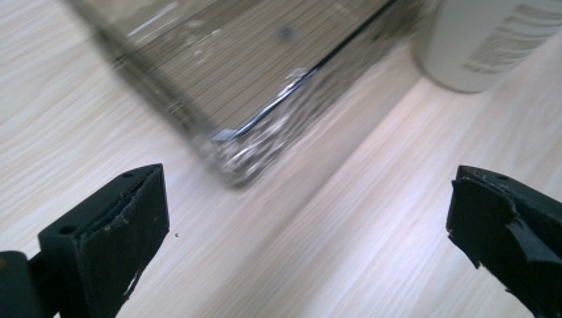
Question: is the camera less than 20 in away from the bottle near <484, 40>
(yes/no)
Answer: yes

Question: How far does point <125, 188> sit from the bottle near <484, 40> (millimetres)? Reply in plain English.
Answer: Between the bottle near <484, 40> and point <125, 188>, the distance is 237 mm.

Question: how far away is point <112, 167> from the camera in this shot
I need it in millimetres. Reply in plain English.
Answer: Point <112, 167> sits 191 mm from the camera.

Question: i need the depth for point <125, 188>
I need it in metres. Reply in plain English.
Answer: Measured from the camera, point <125, 188> is 0.074 m away.

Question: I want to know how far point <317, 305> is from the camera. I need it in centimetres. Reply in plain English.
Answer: Point <317, 305> lies at roughly 16.7 cm from the camera.

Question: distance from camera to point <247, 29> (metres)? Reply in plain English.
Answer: Measured from the camera, point <247, 29> is 0.250 m away.

